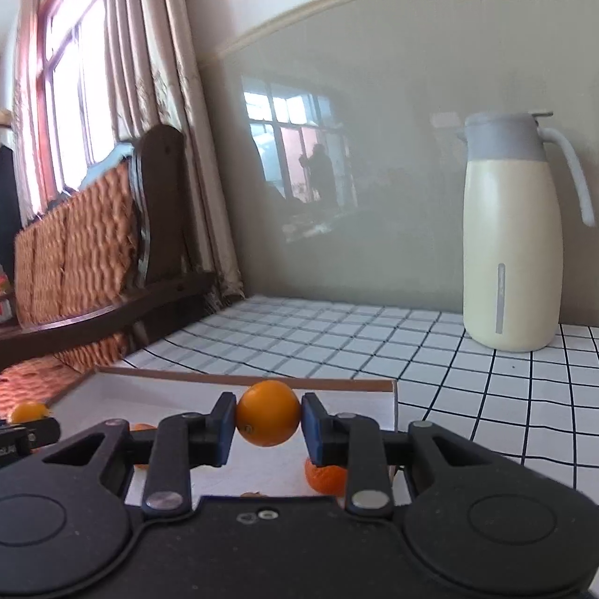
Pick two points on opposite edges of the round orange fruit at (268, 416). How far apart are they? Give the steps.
Actual size ≈ 2.6 cm
Edge pixels: (268, 380), (268, 446)
Size in pixels = 446 − 380 = 66 px
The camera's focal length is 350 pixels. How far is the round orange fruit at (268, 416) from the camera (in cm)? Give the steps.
Distance from the camera = focal length × actual size / size in pixels = 350 × 2.6 / 66 = 13.8 cm
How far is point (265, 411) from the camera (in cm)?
12.8
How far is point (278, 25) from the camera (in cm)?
48.8
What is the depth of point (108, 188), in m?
0.70
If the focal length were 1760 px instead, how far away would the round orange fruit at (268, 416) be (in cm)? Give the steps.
Distance from the camera = focal length × actual size / size in pixels = 1760 × 2.6 / 66 = 69.3 cm
